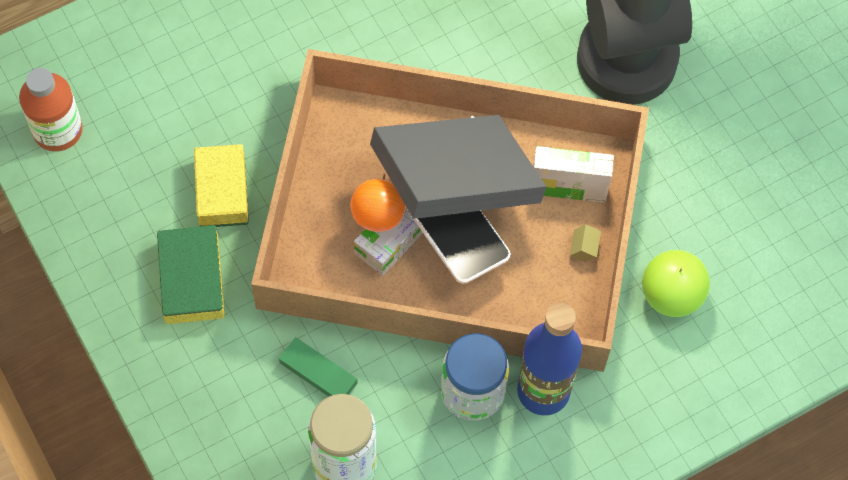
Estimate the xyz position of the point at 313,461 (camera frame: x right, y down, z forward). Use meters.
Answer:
(-0.117, 0.235, 2.013)

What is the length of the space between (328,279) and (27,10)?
758 mm

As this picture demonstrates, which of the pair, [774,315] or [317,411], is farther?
[774,315]

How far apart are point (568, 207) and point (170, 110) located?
485 mm

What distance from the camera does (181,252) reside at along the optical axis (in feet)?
7.03

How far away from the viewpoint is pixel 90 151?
2.23 m

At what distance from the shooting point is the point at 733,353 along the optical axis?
2.14 metres

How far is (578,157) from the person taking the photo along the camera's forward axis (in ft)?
7.04

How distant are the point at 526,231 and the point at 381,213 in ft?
0.63

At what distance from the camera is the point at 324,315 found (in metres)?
2.13

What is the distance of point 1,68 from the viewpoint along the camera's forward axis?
89.24 inches

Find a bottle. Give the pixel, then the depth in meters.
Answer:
(50, 110), 2.142 meters

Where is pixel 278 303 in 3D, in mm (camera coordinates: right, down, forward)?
(-163, 71, 2121)

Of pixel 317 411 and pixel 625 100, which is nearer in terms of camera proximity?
pixel 317 411

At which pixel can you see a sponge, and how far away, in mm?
(221,185), 2170 mm

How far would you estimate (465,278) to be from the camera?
2110mm

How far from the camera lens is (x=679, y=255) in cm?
211.5

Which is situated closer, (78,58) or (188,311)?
(188,311)

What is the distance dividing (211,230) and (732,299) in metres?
0.60
